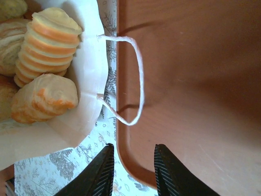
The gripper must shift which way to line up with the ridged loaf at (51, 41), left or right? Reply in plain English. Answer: Horizontally, the ridged loaf at (51, 41) is offset from the gripper to the left.
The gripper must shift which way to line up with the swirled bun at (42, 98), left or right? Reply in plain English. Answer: Horizontally, the swirled bun at (42, 98) is offset from the gripper to the left.
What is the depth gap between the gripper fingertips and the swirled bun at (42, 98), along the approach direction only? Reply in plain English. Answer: The forward distance from the fingertips along the tool axis to the swirled bun at (42, 98) is 10.3 centimeters.
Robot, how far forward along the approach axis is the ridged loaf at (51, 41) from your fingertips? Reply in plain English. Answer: For the fingertips to be even with the ridged loaf at (51, 41), the arm must advance 12.1 centimeters.
